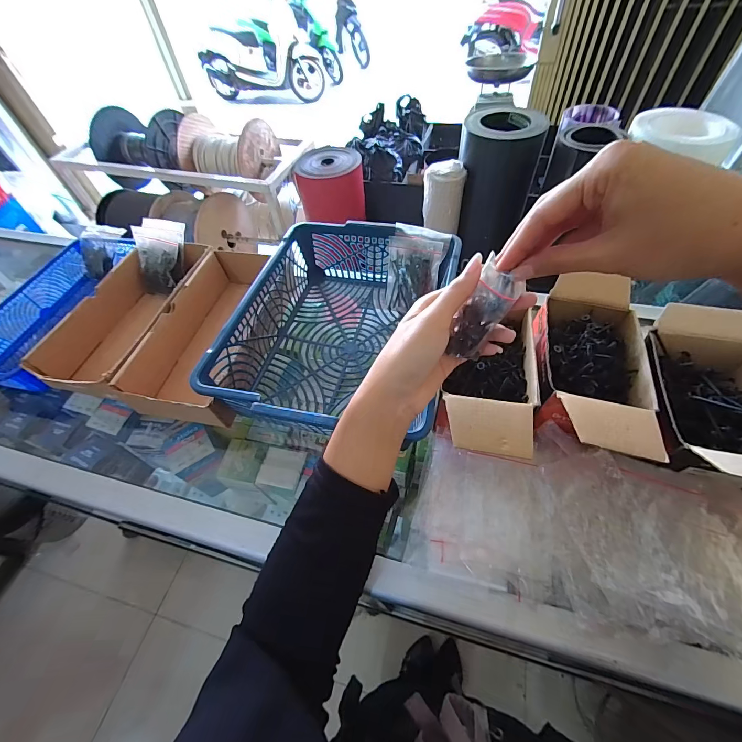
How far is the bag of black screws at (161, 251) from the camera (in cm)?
51.9
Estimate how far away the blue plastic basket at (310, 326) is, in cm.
41.3
